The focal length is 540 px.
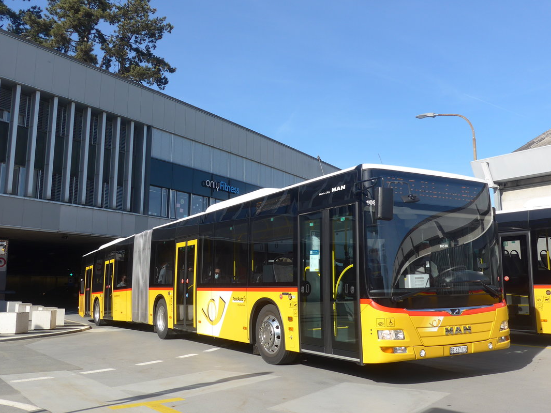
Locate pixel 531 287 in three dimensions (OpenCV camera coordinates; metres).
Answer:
(5.56, 1.77, 11.85)

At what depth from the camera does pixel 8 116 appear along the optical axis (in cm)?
2693

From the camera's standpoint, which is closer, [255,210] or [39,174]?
[255,210]

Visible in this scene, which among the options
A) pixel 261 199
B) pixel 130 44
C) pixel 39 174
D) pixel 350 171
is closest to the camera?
pixel 350 171

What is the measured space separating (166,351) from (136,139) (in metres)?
23.1

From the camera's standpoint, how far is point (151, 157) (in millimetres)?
34156

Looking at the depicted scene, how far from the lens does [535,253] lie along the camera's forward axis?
1188 centimetres

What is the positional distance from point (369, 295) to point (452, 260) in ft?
5.14

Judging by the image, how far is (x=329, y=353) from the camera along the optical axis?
8.42 metres

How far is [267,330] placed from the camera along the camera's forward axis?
10168 millimetres

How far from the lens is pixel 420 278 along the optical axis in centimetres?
789

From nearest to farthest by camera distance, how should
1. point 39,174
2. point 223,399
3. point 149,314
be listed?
point 223,399, point 149,314, point 39,174

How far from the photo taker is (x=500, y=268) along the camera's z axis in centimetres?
890

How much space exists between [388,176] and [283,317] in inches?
127

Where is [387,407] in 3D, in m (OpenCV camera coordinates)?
(1.32, 2.36, 6.45)

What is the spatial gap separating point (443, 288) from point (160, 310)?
958cm

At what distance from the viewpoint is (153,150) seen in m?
34.3

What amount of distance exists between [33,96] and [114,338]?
17075mm

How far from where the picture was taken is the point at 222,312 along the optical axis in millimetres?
11925

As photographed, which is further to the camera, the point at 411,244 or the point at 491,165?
the point at 491,165

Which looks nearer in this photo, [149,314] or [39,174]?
[149,314]

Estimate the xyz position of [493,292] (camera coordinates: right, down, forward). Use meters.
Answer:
(3.43, 1.35, 8.56)

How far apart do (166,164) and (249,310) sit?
25720 millimetres
